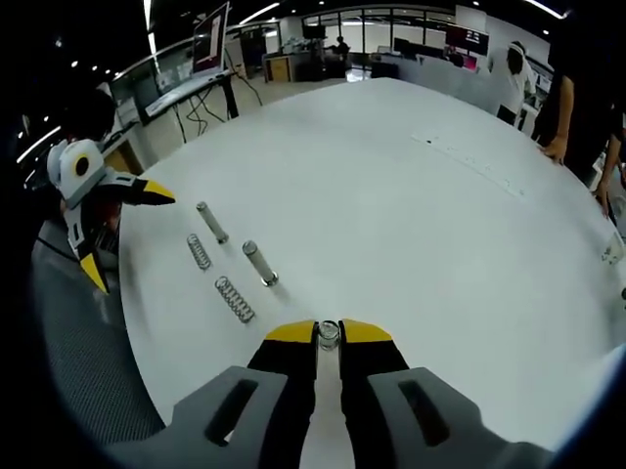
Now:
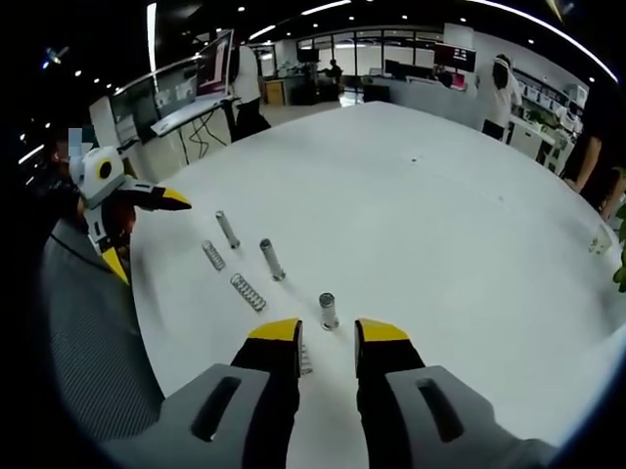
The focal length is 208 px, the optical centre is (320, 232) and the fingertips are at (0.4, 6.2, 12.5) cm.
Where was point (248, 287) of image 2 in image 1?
[235, 293]
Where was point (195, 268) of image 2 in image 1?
[180, 265]
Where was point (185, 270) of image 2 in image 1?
[170, 266]
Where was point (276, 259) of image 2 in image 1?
[264, 262]
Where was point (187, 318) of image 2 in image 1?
[171, 324]
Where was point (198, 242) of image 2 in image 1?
[183, 236]
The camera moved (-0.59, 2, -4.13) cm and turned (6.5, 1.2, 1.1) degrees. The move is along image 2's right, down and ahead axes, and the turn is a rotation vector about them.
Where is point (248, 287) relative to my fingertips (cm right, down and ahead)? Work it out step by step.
Match in image 1: (235, 293)
Lens distortion: small
With the camera's turn undone = (235, 293) rotated by (-6.5, -1.2, -1.1) degrees = (228, 322)
Parallax in y = 322 - 287 = 35 px
Pixels from centre = 322 - 232 = 90 px
Depth = (focal length × move down - pixels from centre × move ahead) / parallax = (208 × 2 - 90 × (-4.13)) / 35 = (416 - (-371.7)) / 35 = 787.7 / 35 = 22.5 cm
Right of the camera ≈ -8.3 cm
Down from the camera ≈ 6.4 cm
From the fingertips = (right, down, depth) - fingertips = (-8.3, 6.4, 22.5) - (0.4, 6.2, 12.5) = (-8.7, 0.2, 10.0) cm
Between the fingers? no
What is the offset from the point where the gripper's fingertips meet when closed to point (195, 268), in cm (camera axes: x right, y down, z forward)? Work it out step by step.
Match in image 1: (180, 265)
Lens distortion: too large to triangulate
Depth by eye ≈ 24.6 cm
Right of the camera ≈ -17.3 cm
Down from the camera ≈ 4.9 cm
From the fingertips = (right, down, depth) - fingertips = (-17.3, 4.9, 24.6) - (0.4, 6.2, 12.5) = (-17.7, -1.3, 12.1) cm
Between the fingers? no
